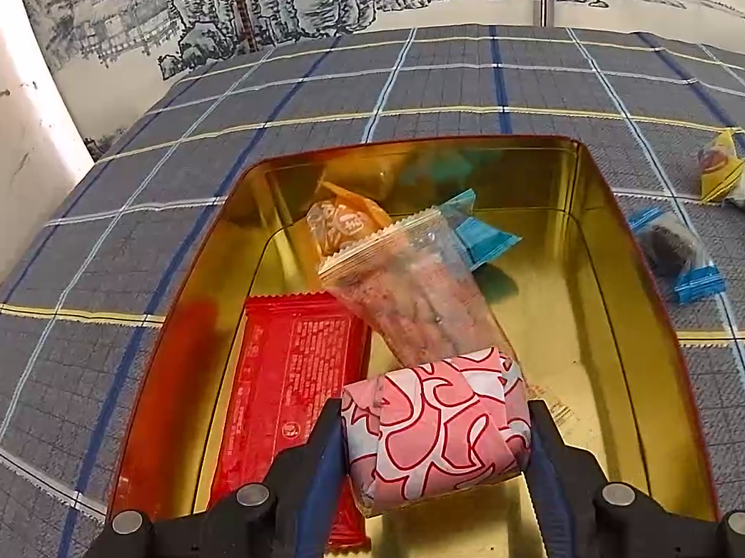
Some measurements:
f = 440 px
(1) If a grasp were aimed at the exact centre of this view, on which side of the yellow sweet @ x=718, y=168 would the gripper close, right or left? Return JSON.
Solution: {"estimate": "left"}
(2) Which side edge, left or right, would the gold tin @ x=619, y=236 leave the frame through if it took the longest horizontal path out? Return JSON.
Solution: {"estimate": "left"}
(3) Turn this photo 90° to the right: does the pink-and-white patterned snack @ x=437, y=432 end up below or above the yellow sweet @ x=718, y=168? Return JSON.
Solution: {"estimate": "above"}
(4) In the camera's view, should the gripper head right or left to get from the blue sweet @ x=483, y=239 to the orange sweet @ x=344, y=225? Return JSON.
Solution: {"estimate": "left"}
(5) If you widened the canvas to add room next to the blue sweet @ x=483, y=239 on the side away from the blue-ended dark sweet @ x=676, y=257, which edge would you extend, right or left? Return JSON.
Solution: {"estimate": "left"}
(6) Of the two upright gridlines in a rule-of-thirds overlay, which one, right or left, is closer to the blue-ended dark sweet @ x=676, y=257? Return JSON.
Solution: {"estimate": "right"}
